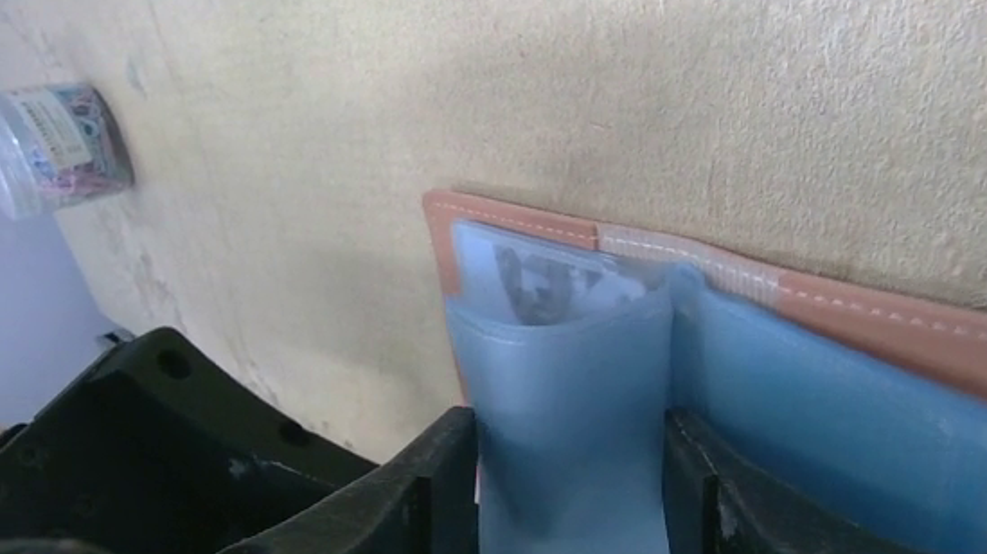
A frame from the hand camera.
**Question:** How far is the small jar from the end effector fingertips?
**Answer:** 32.6 centimetres.

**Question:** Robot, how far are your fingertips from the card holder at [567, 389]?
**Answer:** 1.9 centimetres.

